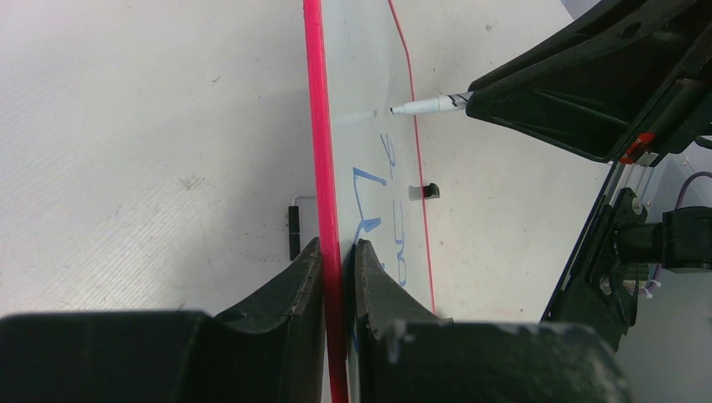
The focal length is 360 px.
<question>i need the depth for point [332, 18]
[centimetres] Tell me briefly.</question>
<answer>The distance between the lens and point [332, 18] is 14.2 cm.</answer>
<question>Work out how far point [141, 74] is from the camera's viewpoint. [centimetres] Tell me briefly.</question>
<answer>Point [141, 74] is at a depth of 32.0 cm.</answer>
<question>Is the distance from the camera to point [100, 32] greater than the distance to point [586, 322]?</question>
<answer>No</answer>
